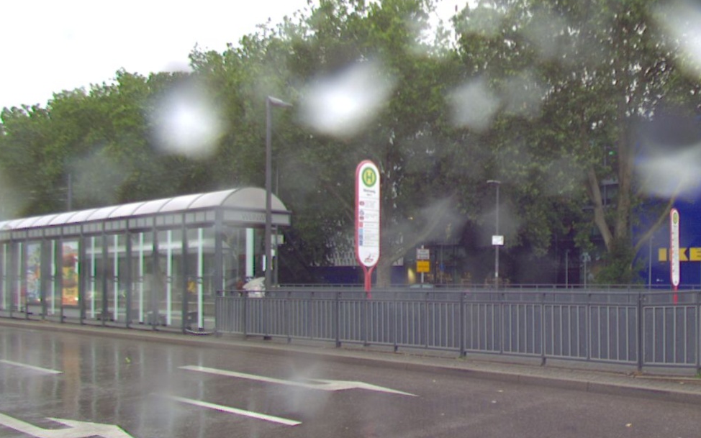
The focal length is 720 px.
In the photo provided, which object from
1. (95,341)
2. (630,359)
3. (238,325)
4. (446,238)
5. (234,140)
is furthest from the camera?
(446,238)

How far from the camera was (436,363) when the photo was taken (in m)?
10.1

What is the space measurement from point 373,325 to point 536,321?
3.24m

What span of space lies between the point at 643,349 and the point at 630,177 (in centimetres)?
2846

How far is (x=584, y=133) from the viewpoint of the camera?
34315 mm

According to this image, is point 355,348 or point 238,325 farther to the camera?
point 238,325

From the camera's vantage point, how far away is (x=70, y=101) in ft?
222

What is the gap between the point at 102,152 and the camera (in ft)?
193

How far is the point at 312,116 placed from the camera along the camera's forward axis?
42726 mm

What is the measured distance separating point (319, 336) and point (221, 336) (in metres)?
3.24

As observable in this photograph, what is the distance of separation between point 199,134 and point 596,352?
40.2 m

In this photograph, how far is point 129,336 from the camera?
675 inches

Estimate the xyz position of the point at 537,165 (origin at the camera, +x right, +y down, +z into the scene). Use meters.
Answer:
(8.21, -2.31, 30.69)

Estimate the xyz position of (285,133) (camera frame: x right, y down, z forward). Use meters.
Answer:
(-3.61, -4.85, 43.74)

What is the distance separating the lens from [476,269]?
59.3m

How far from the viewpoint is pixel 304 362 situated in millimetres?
11810

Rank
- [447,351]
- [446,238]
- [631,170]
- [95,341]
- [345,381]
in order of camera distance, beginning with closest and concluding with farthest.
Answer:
[447,351] → [345,381] → [95,341] → [631,170] → [446,238]

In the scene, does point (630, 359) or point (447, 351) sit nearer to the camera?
point (630, 359)

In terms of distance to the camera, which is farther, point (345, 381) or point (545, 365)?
point (345, 381)

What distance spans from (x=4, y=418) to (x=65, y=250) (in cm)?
1435

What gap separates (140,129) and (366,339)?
5041 centimetres

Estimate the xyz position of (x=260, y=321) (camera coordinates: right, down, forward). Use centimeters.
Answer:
(-166, 193, 1411)

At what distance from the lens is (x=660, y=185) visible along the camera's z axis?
35.8 meters
